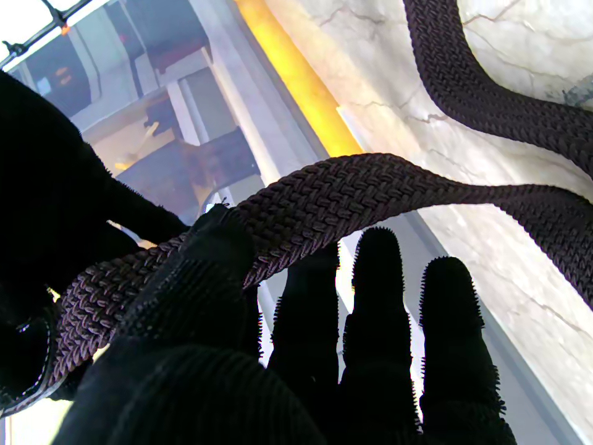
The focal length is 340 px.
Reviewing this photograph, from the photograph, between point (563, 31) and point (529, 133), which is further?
point (529, 133)

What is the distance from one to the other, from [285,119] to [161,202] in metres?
0.26

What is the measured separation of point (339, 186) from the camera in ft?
0.38

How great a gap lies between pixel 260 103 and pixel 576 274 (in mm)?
562

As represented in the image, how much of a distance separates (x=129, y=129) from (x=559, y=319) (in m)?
0.73

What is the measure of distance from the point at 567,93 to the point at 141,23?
2.982ft

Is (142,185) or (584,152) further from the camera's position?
(142,185)

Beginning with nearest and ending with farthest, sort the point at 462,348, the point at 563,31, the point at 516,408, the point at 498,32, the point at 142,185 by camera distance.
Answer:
the point at 462,348 < the point at 563,31 < the point at 498,32 < the point at 516,408 < the point at 142,185

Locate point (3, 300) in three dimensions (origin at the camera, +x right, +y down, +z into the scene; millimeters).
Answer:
(-140, 37, 159)

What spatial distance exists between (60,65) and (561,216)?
1.03 metres

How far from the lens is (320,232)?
11.5 centimetres

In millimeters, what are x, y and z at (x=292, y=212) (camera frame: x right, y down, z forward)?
(-1, -3, 114)

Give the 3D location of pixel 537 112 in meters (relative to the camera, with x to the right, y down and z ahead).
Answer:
(0.118, -0.054, 0.166)

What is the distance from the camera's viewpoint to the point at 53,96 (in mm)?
799

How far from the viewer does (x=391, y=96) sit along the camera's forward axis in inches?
13.95

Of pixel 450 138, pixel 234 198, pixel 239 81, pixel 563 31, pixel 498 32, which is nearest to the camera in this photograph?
pixel 563 31

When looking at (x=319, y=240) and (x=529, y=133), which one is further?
(x=529, y=133)

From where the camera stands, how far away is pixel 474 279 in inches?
15.86

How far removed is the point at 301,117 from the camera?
1.971 ft

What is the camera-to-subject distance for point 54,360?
0.387 ft

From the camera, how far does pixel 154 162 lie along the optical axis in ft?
2.04

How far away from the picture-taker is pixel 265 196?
0.12 m

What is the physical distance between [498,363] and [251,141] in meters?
0.48
